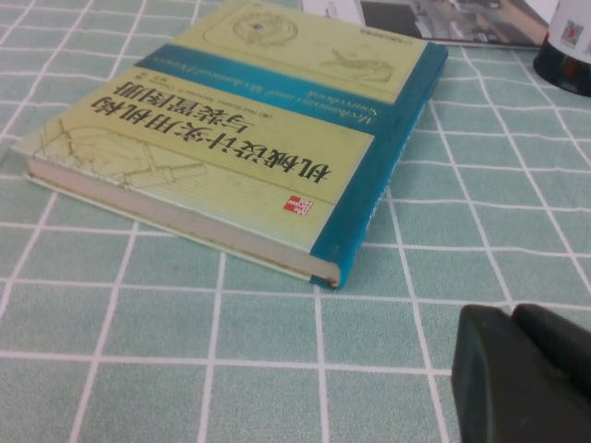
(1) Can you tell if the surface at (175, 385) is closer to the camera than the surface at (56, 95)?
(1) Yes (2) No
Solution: 1
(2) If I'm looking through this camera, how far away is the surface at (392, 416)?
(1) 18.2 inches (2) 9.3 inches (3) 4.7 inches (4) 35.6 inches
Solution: 2
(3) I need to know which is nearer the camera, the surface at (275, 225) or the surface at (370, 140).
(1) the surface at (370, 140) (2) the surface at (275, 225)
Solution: 2
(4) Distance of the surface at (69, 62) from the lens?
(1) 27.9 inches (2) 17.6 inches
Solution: 2
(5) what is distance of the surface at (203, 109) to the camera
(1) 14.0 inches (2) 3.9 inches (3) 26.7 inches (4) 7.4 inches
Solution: 1
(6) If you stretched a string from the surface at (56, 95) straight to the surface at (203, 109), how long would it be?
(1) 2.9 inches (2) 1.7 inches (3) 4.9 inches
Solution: 3
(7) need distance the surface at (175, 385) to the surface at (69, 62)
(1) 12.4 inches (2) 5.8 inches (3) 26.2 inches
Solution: 1
